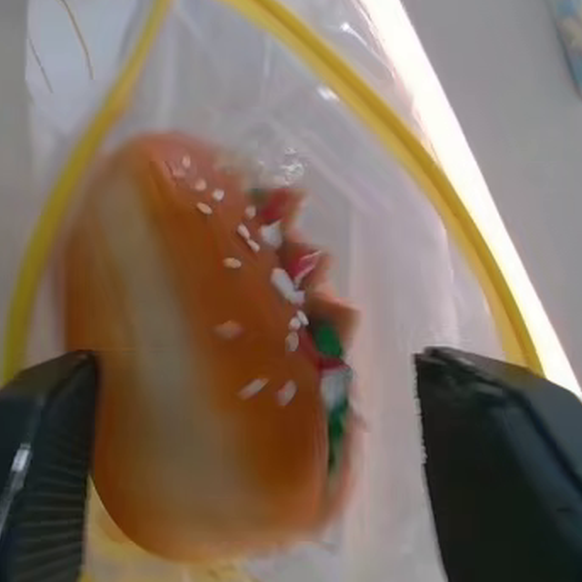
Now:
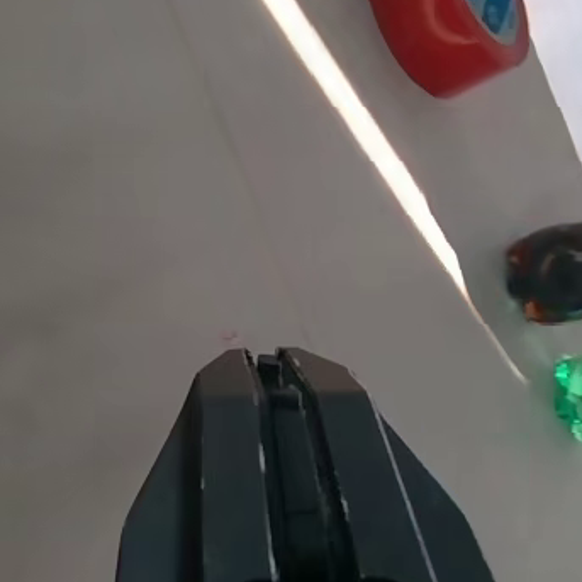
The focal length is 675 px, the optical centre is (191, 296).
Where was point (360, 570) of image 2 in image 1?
on the gripper
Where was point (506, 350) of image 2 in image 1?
out of view
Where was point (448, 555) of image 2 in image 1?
on the gripper
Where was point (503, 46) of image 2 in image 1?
out of view
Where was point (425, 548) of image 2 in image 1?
on the gripper
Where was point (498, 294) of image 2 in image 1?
out of view
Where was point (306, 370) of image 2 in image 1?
on the gripper
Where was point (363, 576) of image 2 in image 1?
on the gripper
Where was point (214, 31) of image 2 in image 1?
hidden
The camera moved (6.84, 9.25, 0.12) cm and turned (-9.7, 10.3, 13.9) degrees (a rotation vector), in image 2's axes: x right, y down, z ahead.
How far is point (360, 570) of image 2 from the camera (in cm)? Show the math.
Match in image 1: it moves with the camera, so can't triangulate
Depth ~ 5.8 cm
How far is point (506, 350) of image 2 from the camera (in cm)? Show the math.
Match in image 1: out of view, so can't triangulate
Depth ~ 44.3 cm
